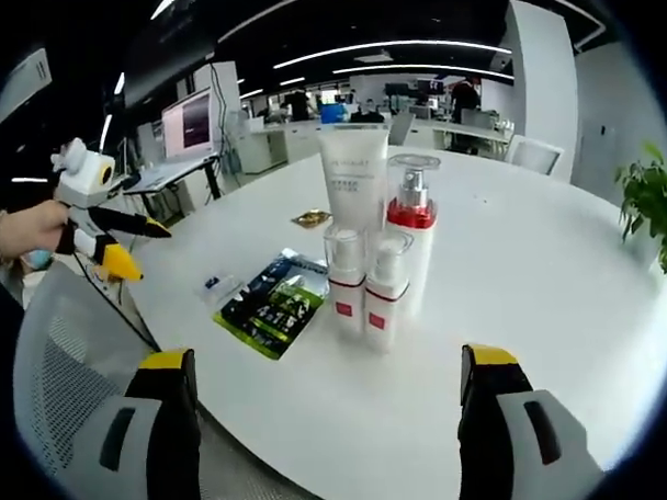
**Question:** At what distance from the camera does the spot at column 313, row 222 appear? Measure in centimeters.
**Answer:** 44.7 centimeters

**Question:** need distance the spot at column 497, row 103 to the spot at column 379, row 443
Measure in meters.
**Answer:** 5.805 meters

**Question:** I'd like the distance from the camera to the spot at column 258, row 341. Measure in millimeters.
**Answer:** 230 millimeters

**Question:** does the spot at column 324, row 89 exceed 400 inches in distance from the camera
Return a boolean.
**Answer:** false

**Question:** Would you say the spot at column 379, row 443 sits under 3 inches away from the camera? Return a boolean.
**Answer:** false

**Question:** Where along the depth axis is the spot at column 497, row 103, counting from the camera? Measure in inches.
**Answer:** 130.8 inches

